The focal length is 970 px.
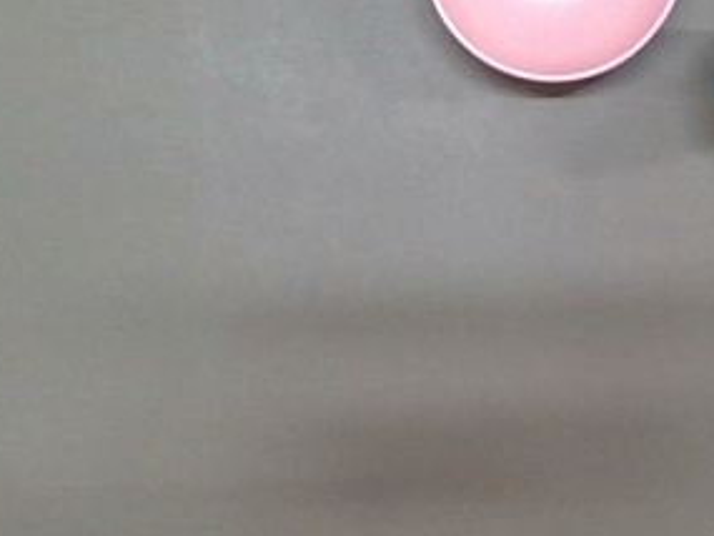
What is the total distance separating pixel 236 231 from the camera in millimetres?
569

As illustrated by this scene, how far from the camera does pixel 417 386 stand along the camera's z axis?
57.0 cm

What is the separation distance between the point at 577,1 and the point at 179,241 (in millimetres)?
263

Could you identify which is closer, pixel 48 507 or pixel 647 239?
pixel 647 239

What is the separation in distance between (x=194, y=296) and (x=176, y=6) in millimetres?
165

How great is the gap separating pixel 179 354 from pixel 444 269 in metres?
0.163

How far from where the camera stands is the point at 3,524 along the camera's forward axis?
23.61 inches

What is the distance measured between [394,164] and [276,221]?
7.6 cm

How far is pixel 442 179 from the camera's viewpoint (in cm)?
55.6

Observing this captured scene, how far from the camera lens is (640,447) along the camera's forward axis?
0.562 metres

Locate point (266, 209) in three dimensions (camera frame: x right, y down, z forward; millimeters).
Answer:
(-51, -34, 566)

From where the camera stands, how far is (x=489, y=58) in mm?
494

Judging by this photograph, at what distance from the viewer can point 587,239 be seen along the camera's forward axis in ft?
1.813

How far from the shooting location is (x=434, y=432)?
0.572 metres

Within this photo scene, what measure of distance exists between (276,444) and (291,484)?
0.026 metres

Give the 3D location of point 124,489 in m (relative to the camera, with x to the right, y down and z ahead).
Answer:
(-0.138, 0.132, 0.591)

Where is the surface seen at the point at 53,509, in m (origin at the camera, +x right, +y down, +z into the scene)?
(-0.180, 0.145, 0.596)

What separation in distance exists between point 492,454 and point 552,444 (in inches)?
1.42

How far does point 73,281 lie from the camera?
1.904ft

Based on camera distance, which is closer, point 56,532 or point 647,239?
point 647,239
